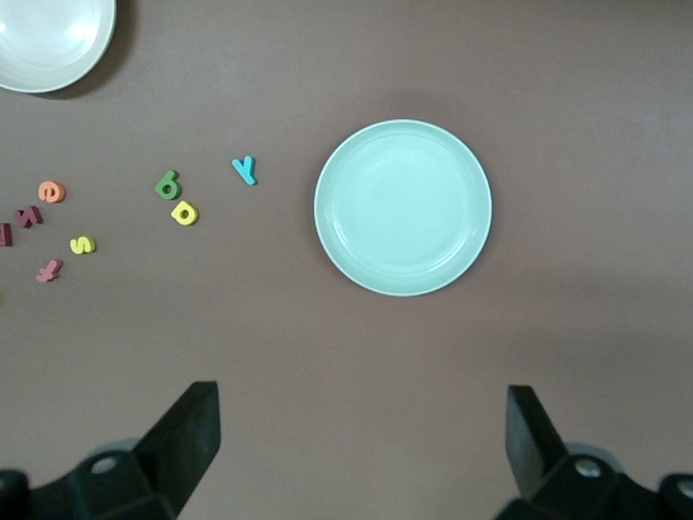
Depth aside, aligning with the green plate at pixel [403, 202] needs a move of 19 mm to the right and 30 mm up.
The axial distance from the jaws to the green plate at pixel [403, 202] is 412 mm.
